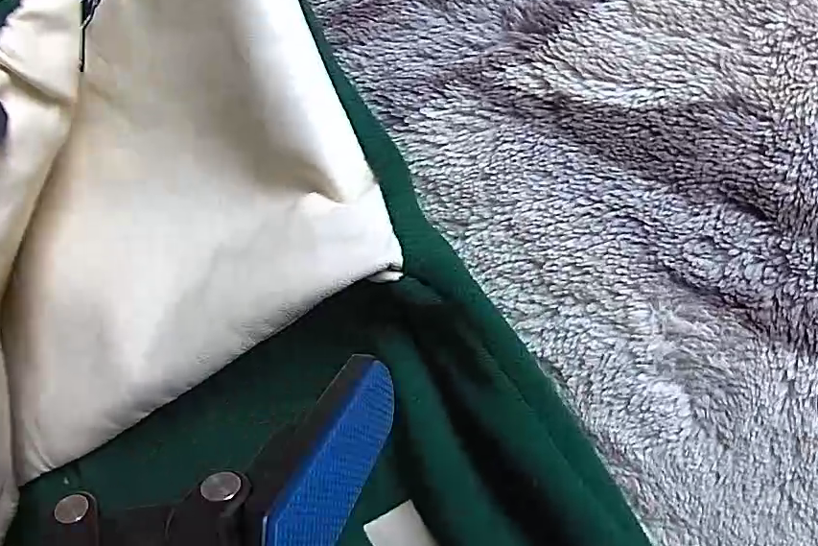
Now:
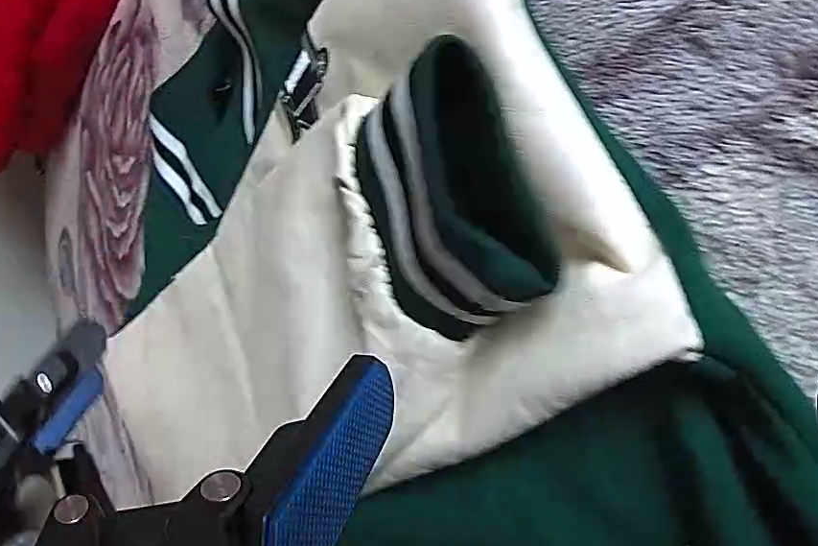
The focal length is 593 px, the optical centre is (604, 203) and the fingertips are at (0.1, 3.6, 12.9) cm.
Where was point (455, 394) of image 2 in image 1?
[165, 323]
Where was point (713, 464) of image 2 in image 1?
[420, 404]
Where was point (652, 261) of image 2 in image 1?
[364, 191]
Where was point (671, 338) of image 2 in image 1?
[373, 258]
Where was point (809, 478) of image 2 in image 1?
[515, 415]
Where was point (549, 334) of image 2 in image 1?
[257, 258]
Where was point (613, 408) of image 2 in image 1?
[307, 332]
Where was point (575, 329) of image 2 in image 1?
[283, 253]
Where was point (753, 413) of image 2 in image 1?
[457, 346]
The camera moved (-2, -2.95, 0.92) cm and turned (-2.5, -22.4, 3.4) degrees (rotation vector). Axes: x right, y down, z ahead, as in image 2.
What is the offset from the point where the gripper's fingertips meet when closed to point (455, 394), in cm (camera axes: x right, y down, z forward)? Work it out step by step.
In image 1: (165, 323)
Lens distortion: too large to triangulate
Estimated depth ≈ 20.3 cm
Right of the camera ≈ -5.4 cm
Down from the camera ≈ 7.0 cm
Offset = (right, down, depth) − fingertips = (-5.4, 7.0, 20.3) − (0.1, 3.6, 12.9) = (-5.5, 3.4, 7.4) cm
Would closing now pinch that exact spot? no
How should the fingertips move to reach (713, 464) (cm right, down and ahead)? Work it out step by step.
In image 1: (420, 404)
Lens distortion: too large to triangulate
Estimated depth ≈ 18.0 cm
Right of the camera ≈ 3.6 cm
Down from the camera ≈ 8.6 cm
Offset = (right, down, depth) − fingertips = (3.6, 8.6, 18.0) − (0.1, 3.6, 12.9) = (3.5, 5.0, 5.1) cm
Would closing now pinch that exact spot? no
